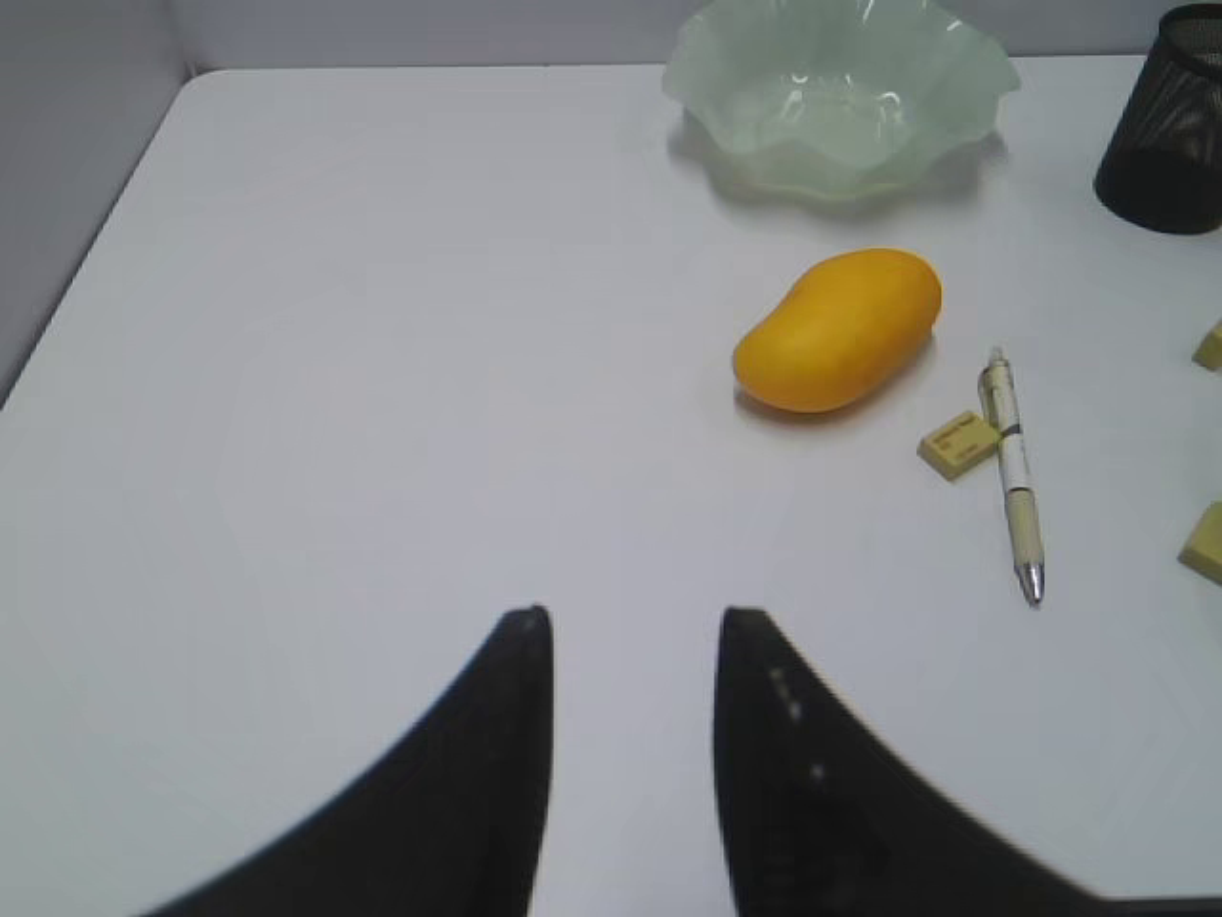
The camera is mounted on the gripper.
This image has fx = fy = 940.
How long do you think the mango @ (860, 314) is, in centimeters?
The longest visible dimension of the mango @ (860, 314) is 10.7 cm.
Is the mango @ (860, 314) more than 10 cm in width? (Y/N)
N.
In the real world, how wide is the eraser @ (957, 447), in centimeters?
The true width of the eraser @ (957, 447) is 2.3 cm.
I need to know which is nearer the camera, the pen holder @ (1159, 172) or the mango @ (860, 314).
In the depth comparison of the pen holder @ (1159, 172) and the mango @ (860, 314), the closer one is the mango.
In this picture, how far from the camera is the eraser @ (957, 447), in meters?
Seen from the camera, the eraser @ (957, 447) lies at a depth of 0.432 m.
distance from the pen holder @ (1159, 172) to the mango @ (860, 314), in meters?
The segment joining the pen holder @ (1159, 172) and the mango @ (860, 314) has a length of 0.229 m.
